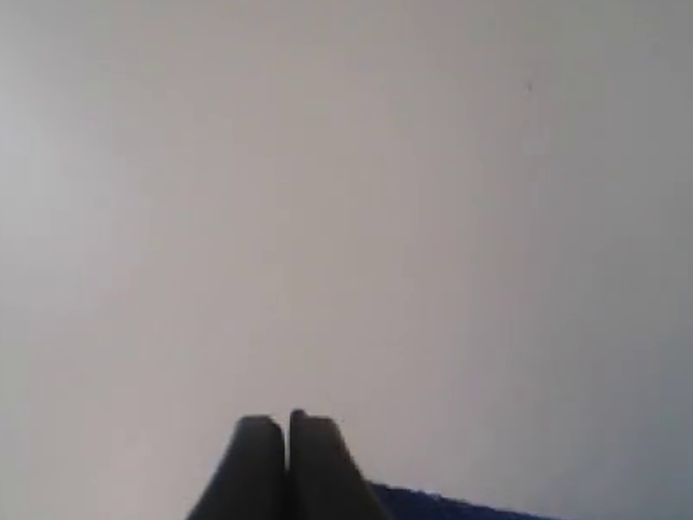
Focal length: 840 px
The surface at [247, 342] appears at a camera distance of 16.2 inches.
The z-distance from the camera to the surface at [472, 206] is 17.0 inches.
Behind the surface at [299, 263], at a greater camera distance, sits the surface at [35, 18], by 3.0 inches.
